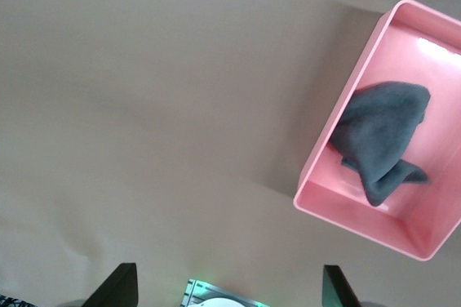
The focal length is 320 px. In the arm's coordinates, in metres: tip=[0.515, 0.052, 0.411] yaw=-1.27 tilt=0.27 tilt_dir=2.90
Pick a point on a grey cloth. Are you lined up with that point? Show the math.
Grey cloth: at (381, 117)
Where the gripper would land: (278, 111)
Gap right in the picture ≈ 0.167 m
Gap up in the picture ≈ -0.002 m
Picture right, in the arm's axes = (cos(yaw), sin(yaw)) = (cos(-1.27), sin(-1.27)) = (0.296, -0.955)
Picture up, in the arm's axes = (-sin(yaw), cos(yaw)) = (0.955, 0.296)
Move = gap right × picture right + gap up × picture up = 0.167 × (0.296, -0.955) + (-0.002) × (0.955, 0.296) = (0.048, -0.160) m
New position = tip + move = (0.515, 0.052) + (0.048, -0.160) = (0.563, -0.108) m
Length of the move = √(0.048² + (-0.160)²) = 0.167 m
Lined up (within 0.02 m)? 0.167 ≥ 0.02, so no
